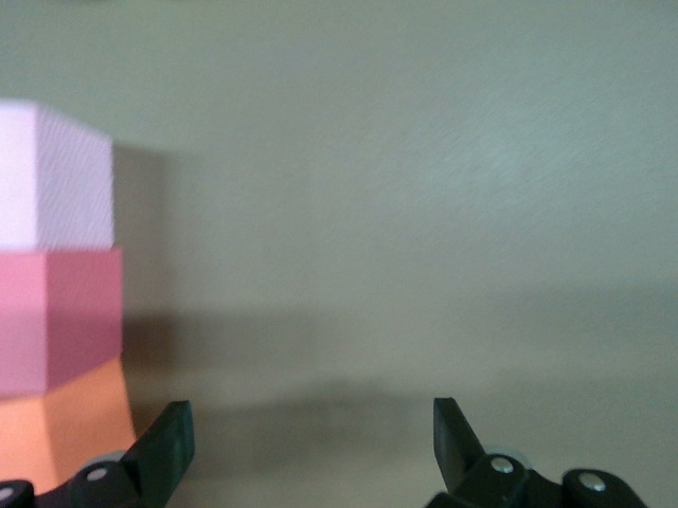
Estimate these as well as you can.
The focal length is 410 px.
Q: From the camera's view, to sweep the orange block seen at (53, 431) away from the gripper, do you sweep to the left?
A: Yes.
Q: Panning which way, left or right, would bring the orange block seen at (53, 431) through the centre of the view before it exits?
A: Left.
